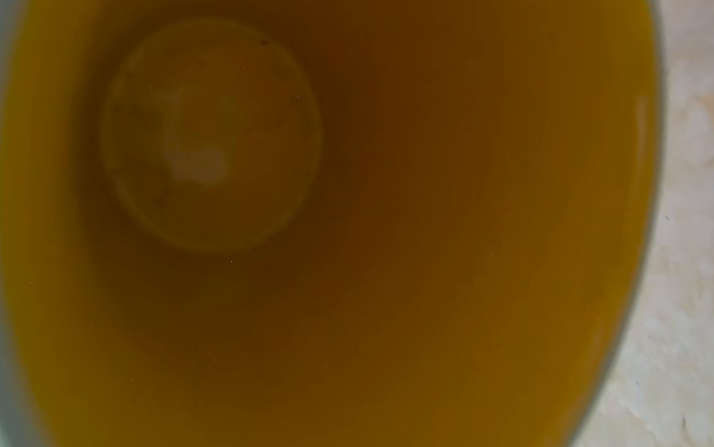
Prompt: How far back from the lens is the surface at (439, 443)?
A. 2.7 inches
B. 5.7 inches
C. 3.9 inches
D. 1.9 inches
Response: A

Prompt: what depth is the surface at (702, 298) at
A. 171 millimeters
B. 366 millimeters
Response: B

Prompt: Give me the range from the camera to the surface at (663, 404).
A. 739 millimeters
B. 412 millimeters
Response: B

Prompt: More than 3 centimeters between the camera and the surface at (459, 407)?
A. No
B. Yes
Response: B

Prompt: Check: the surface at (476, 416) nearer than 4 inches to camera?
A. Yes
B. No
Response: A

